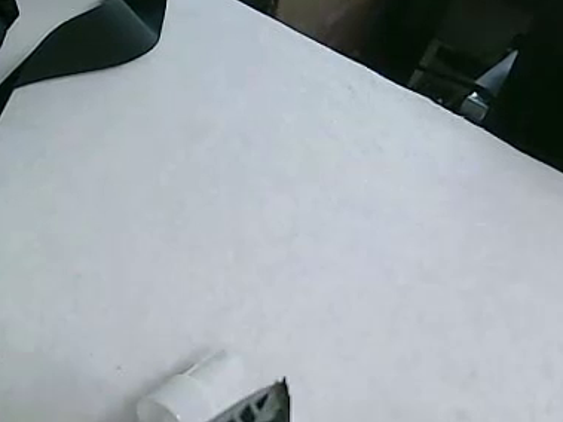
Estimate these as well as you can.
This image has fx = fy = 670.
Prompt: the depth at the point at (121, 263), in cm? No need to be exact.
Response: roughly 30 centimetres

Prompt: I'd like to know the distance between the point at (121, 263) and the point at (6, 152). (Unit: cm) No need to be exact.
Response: roughly 8 centimetres

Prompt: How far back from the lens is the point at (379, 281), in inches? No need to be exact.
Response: roughly 13 inches

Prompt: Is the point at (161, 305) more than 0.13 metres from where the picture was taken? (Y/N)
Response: Y

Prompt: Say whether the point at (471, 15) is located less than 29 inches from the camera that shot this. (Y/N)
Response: N

